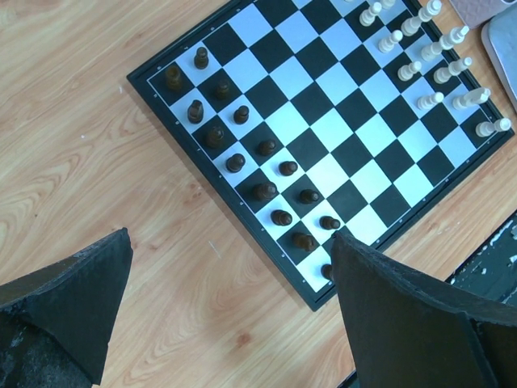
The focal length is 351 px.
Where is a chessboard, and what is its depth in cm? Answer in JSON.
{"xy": [337, 129], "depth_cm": 38.1}
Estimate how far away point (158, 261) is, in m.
0.376
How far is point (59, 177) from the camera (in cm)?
36.6
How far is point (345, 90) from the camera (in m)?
0.383
